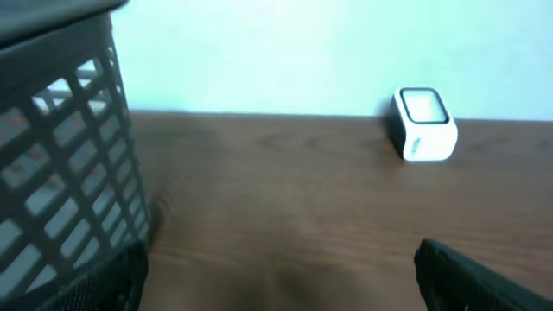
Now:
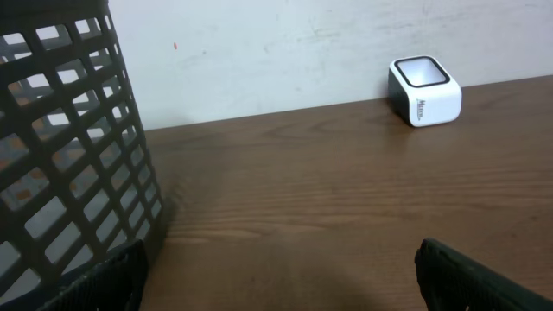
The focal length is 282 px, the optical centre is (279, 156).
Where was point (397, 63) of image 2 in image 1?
[402, 91]
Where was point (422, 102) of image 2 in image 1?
[419, 139]
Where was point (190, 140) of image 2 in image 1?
[181, 134]
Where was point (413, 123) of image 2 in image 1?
[405, 157]
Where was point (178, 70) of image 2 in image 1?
[176, 57]
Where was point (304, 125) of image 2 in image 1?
[299, 137]
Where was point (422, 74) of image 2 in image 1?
[423, 108]
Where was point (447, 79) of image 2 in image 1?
[446, 119]
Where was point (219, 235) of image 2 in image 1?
[203, 258]
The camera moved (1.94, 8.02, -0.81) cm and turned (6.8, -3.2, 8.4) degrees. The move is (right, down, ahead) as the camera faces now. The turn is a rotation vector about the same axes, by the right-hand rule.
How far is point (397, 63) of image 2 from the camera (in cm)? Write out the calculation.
In image 1: (402, 91)
Lens distortion: small
Without the rotation = (402, 91) rotated by (-6.8, 3.2, -8.4) degrees = (409, 106)
Shift in y = 106 - 63 = 43 px
Pixels from centre = 106 - 156 = -50 px
Depth = (focal length × move down - pixels from centre × move ahead) / shift = (282 × 8.02 - (-50) × (-0.81)) / 43 = (2261.64 - 40.5) / 43 = 2221.14 / 43 = 51.7 cm
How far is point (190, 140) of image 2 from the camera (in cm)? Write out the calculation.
In image 1: (181, 134)
Lens distortion: small
Without the rotation = (181, 134) rotated by (-6.8, 3.2, -8.4) degrees = (199, 181)
Shift in y = 181 - 140 = 41 px
Pixels from centre = 181 - 156 = 25 px
Depth = (focal length × move down - pixels from centre × move ahead) / shift = (282 × 8.02 - 25 × (-0.81)) / 41 = (2261.64 - (-20.25)) / 41 = 2281.89 / 41 = 55.7 cm
